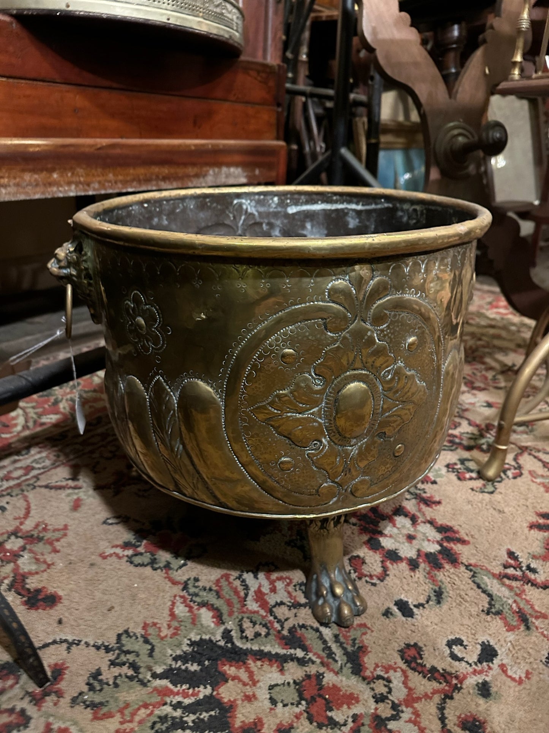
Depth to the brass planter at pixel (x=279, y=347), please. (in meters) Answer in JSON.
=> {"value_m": 0.624}
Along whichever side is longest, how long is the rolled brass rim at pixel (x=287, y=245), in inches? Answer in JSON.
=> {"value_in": 13.3}
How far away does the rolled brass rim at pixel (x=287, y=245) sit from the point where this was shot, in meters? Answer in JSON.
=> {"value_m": 0.583}
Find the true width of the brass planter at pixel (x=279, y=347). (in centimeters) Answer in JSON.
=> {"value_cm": 37.6}
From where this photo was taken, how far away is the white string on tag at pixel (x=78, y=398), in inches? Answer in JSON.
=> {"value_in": 32.0}
